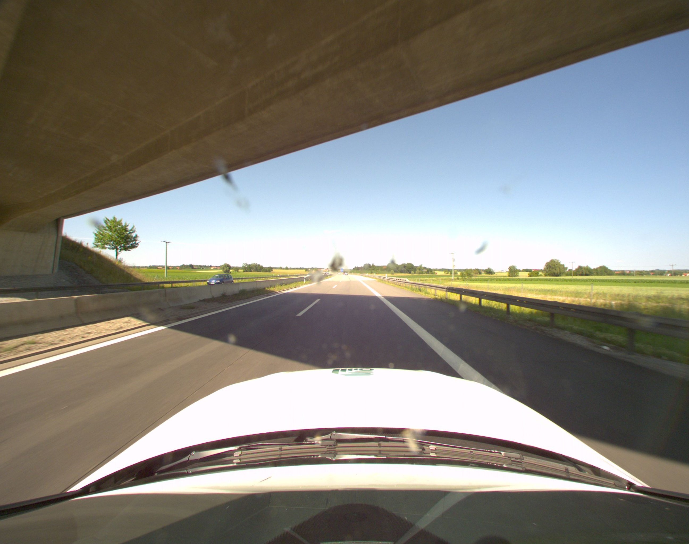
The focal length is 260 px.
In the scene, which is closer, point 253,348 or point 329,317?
point 253,348

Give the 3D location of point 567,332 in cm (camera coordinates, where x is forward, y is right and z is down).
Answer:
(658, 558, 156)

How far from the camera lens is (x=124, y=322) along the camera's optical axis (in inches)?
321

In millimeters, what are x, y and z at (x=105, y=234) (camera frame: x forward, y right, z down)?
(32760, -30932, -4474)

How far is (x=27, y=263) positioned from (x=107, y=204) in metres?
15.4

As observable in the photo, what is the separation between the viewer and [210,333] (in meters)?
6.78

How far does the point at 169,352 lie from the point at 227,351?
1088 mm

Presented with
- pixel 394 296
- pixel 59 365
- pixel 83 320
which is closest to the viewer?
pixel 59 365

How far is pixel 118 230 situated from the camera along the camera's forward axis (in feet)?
111

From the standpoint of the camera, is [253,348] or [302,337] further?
[302,337]

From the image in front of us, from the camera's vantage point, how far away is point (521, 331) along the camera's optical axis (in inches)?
254

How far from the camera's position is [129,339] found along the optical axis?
250 inches

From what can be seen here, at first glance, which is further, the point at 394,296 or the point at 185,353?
the point at 394,296

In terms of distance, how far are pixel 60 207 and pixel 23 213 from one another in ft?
18.4

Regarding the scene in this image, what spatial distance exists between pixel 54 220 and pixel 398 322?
91.6 feet

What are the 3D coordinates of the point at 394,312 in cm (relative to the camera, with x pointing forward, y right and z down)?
(975, 170, 157)

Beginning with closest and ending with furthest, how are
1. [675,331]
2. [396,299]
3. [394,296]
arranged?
[675,331] → [396,299] → [394,296]

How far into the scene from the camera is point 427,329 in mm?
6739

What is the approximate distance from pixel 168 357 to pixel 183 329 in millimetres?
2867

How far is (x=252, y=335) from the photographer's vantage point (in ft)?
21.3

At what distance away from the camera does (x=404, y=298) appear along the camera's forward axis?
588 inches

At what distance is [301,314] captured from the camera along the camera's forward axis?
9.57 metres

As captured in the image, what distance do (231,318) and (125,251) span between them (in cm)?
3697
